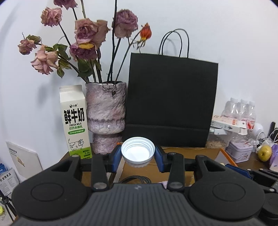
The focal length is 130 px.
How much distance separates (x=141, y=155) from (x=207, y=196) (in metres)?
0.101

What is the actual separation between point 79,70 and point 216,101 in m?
0.499

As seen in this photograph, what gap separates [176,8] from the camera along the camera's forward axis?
0.348 metres

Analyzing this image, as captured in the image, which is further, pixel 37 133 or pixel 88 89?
pixel 37 133

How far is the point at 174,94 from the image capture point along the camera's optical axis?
340 mm

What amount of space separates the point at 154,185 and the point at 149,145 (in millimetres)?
93

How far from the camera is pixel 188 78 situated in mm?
323

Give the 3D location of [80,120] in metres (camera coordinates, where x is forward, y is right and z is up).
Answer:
(0.341, -0.162, -0.013)

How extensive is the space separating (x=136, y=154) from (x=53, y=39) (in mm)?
589

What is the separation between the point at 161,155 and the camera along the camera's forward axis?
0.381 feet

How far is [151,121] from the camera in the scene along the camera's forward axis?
0.365 m

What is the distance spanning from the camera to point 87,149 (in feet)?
1.227

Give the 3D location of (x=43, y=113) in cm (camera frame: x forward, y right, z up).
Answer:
(50.4, -45.7, 1.3)

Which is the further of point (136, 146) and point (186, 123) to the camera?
point (186, 123)

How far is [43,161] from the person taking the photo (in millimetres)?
599

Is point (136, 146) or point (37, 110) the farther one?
point (37, 110)

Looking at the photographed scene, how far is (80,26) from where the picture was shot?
20.1 centimetres

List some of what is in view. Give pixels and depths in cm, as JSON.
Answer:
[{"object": "white screw cap", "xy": [137, 152], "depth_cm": 14.7}, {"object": "milk carton", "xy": [74, 122], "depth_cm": 33.2}, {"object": "cardboard box", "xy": [191, 151], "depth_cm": 35.8}]
